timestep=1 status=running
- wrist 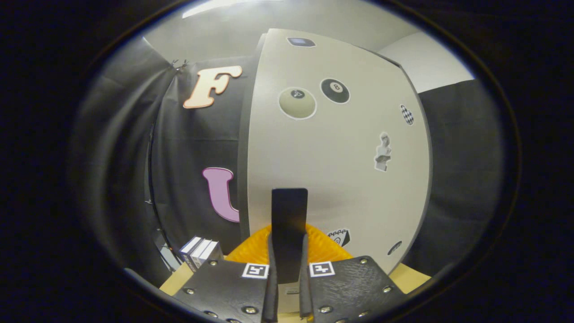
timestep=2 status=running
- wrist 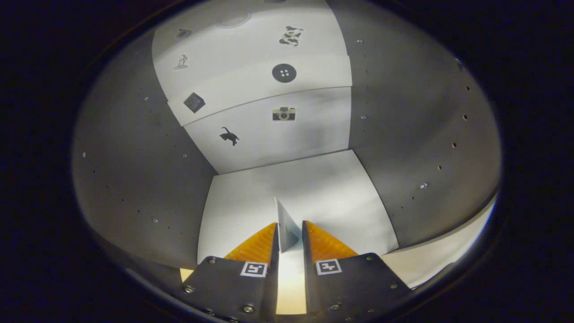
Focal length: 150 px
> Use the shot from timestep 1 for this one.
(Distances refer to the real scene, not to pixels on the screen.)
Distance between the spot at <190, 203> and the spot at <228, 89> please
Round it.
The distance is about 68 cm.
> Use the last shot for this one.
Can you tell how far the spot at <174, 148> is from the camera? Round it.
Roughly 21 cm from the viewpoint.
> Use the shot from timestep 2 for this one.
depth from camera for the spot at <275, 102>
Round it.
Somewhere near 23 cm.
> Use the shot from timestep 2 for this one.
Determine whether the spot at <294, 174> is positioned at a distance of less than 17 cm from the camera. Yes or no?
no
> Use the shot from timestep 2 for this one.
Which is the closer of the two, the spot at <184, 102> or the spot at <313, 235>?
The nearer one is the spot at <313, 235>.
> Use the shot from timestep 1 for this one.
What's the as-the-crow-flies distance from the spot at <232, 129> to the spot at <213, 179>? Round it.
Around 28 cm, point to point.
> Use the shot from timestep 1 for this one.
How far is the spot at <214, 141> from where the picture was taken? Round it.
The spot at <214, 141> sits about 60 cm away.
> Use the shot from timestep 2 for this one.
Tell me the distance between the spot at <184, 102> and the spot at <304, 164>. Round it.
Straight line: 28 cm.
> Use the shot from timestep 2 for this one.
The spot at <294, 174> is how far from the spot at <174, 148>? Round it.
About 24 cm.
